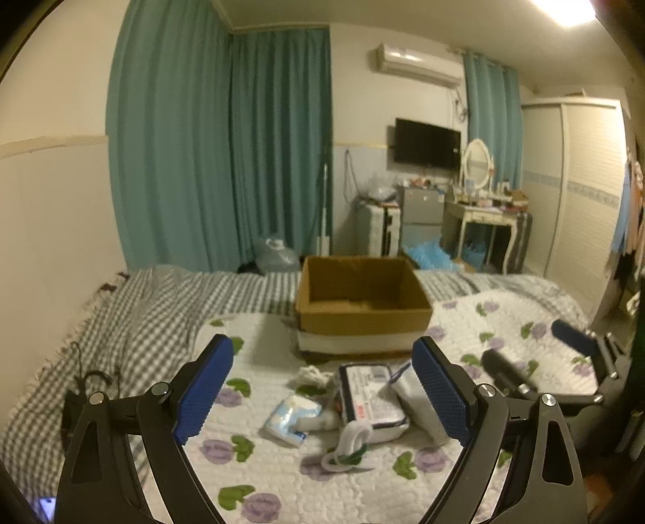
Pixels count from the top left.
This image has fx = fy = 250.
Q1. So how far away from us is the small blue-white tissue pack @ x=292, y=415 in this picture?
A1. 11.4 in

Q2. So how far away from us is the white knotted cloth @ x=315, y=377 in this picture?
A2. 13.9 in

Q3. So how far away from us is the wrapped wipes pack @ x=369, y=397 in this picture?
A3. 11.5 in

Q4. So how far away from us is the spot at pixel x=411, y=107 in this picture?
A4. 72.0 in

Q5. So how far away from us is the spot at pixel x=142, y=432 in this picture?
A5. 2.0 in

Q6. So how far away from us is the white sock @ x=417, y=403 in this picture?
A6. 10.7 in

